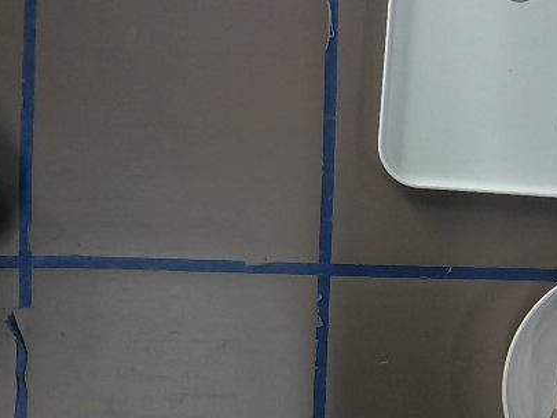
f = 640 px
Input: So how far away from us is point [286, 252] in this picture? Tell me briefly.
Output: Close to 51.2 centimetres.
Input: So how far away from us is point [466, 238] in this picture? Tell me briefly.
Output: Close to 50.6 centimetres.
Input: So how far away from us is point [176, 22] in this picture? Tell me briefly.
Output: Close to 51.4 centimetres.
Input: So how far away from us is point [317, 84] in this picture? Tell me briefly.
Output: Close to 51.0 centimetres.
